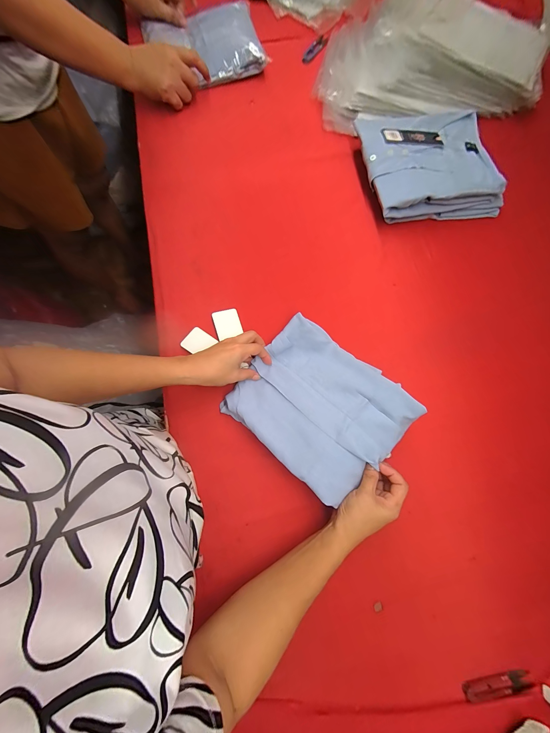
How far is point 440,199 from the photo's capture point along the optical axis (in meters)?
0.463

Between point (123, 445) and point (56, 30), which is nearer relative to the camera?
point (123, 445)

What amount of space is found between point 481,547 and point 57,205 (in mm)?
1196

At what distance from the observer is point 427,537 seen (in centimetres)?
39.0

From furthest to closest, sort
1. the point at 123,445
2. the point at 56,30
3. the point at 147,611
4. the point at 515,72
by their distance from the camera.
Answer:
the point at 515,72
the point at 56,30
the point at 123,445
the point at 147,611

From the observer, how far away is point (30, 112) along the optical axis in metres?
0.532

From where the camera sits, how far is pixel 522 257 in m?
0.512

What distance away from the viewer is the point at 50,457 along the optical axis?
0.182 meters

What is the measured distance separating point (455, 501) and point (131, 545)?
48.1cm

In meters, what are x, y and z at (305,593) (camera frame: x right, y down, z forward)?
(0.037, 0.276, 0.297)

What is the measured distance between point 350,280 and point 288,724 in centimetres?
68.3

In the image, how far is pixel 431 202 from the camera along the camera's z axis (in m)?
0.468

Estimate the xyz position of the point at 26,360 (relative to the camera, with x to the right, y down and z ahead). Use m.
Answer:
(-0.263, -0.006, 0.259)

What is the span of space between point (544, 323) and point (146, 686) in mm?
755

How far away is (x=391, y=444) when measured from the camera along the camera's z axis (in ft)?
1.185

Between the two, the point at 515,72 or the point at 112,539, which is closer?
the point at 112,539

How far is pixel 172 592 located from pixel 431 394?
494mm

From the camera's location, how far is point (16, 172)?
22.10 inches

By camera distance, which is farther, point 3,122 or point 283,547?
point 3,122

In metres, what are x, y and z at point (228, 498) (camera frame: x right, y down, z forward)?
(-0.074, 0.210, 0.386)

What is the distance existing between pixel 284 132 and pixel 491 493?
2.678ft

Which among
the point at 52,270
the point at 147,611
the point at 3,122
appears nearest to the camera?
the point at 147,611

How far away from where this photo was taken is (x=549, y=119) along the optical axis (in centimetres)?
57.4
